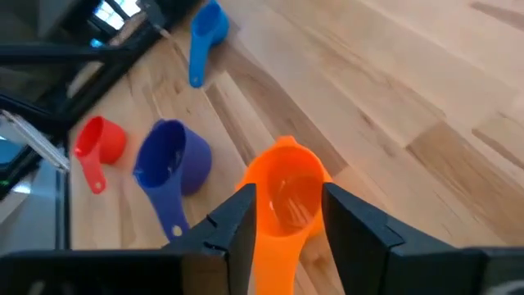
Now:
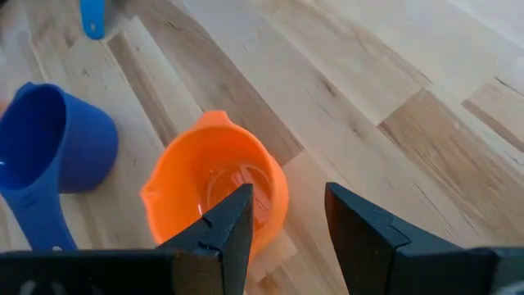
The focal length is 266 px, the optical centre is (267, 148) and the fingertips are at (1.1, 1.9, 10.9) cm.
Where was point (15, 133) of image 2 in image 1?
[151, 151]
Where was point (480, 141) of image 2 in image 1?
[485, 159]
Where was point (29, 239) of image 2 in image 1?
[161, 220]
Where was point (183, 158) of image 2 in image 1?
[262, 170]
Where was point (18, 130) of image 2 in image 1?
[152, 150]
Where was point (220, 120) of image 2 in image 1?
[290, 142]
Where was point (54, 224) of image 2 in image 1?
[176, 211]
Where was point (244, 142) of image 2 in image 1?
[307, 159]
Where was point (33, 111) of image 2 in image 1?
[162, 137]
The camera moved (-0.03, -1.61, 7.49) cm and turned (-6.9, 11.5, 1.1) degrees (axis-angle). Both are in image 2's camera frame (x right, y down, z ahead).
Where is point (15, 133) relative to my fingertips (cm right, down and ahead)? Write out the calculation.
In image 1: (151, 151)
Lens distortion: small
Without the rotation = (151, 151) rotated by (6.9, -11.5, -1.1) degrees = (79, 120)
Parallax in x = 79 − 15 = 64 px
Pixels from centre = 79 − 267 = -188 px
Depth = (focal length × move right − pixels from centre × move ahead) ÷ parallax = (266 × (-0.03) − (-188) × 7.49) ÷ 64 = (-7.98 − (-1408.12)) ÷ 64 = 1400.14 ÷ 64 = 21.9 cm
Right of the camera ≈ -21.0 cm
Down from the camera ≈ -1.3 cm
Offset = (right, down, depth) − fingertips = (-21.0, -1.3, 21.9) − (1.1, 1.9, 10.9) = (-22.1, -3.2, 11.0) cm
Between the fingers? no
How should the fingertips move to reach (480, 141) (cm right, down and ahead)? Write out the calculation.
In image 1: (485, 159)
Lens distortion: small
Without the rotation = (485, 159) rotated by (6.9, -11.5, -1.1) degrees = (408, 124)
Parallax in x = 408 − 480 = -72 px
Pixels from centre = 408 − 267 = 141 px
Depth = (focal length × move right − pixels from centre × move ahead) ÷ parallax = (266 × (-0.03) − 141 × 7.49) ÷ (-72) = (-7.98 − 1056.09) ÷ (-72) = -1064.07 ÷ (-72) = 14.8 cm
Right of the camera ≈ 12.0 cm
Down from the camera ≈ -0.4 cm
Offset = (right, down, depth) − fingertips = (12.0, -0.4, 14.8) − (1.1, 1.9, 10.9) = (10.9, -2.3, 3.9) cm
Between the fingers? no
